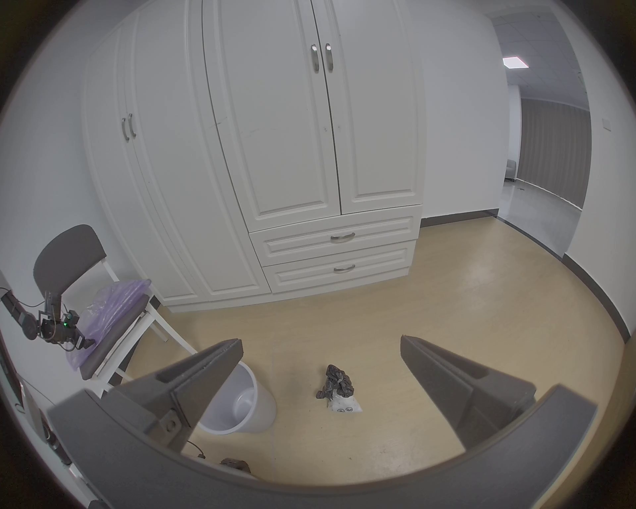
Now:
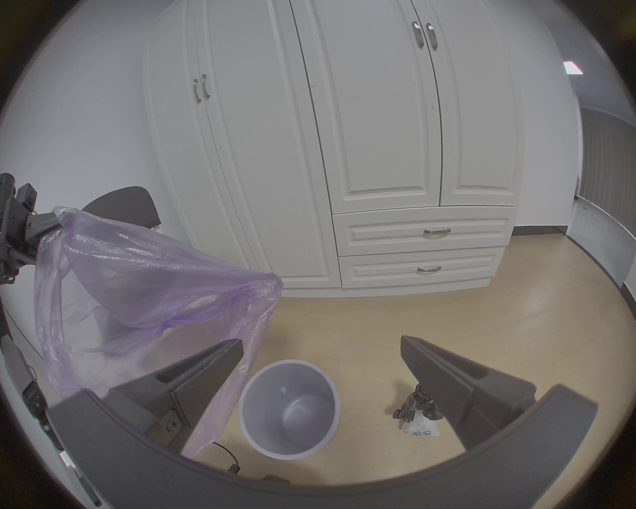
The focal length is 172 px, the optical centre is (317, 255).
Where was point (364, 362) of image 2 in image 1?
[295, 355]
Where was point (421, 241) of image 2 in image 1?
[331, 246]
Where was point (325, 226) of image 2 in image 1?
[245, 243]
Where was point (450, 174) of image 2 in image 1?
[347, 187]
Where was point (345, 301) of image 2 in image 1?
[278, 304]
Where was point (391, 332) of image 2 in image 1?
[316, 326]
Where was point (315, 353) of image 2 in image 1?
[254, 353]
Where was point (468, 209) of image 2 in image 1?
[370, 213]
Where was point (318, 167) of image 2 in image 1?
[230, 194]
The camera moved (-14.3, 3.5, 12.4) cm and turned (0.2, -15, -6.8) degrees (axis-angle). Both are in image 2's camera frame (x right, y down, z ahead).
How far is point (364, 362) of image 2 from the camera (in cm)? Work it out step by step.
Same point in image 1: (295, 355)
Lens distortion: too large to triangulate
Estimated depth: about 55.8 cm
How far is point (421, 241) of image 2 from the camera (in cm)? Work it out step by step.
Same point in image 1: (331, 246)
Lens distortion: too large to triangulate
Estimated depth: about 61.0 cm
